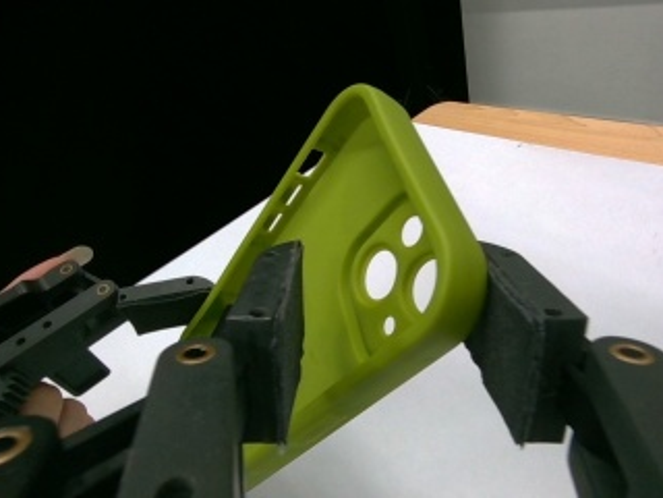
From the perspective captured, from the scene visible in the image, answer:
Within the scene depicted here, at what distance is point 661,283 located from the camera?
270mm

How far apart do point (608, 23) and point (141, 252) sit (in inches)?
54.96

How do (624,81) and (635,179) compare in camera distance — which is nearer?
(635,179)

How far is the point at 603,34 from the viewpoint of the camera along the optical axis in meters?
1.259

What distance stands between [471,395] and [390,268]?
0.422 feet

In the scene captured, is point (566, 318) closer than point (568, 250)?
Yes

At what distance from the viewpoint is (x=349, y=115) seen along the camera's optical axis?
0.455ft

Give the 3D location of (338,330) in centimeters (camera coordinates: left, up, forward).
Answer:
(-0.2, -2.2, 12.3)

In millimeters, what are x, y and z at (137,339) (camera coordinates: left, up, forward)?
(166, -77, 391)

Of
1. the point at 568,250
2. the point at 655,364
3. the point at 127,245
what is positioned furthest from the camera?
the point at 127,245

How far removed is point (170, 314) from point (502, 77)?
5.507ft

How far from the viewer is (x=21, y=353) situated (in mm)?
172

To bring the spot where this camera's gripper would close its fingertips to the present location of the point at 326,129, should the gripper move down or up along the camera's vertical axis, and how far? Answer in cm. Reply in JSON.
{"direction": "up", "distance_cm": 4.4}

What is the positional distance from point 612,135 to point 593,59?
1.117 meters

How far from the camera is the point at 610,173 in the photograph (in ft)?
1.193

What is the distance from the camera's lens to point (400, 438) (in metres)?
0.248

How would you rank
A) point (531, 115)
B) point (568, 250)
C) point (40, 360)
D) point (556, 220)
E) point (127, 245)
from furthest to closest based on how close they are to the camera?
point (127, 245) → point (531, 115) → point (556, 220) → point (568, 250) → point (40, 360)

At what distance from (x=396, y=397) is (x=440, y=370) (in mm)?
31

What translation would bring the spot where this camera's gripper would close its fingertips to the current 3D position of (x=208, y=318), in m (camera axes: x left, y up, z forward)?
(0.064, -0.023, 0.078)

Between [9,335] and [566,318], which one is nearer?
[566,318]

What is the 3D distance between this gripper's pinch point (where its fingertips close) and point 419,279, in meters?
0.234

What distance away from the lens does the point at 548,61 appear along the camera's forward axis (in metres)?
1.427

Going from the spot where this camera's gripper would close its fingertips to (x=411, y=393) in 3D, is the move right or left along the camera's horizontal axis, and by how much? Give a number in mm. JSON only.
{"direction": "right", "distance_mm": 36}

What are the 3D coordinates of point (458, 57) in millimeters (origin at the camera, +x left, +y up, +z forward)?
(-411, 618, 1431)

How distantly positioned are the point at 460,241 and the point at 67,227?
105.5 cm

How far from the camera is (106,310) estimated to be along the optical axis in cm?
19.0

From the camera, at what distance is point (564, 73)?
4.634ft
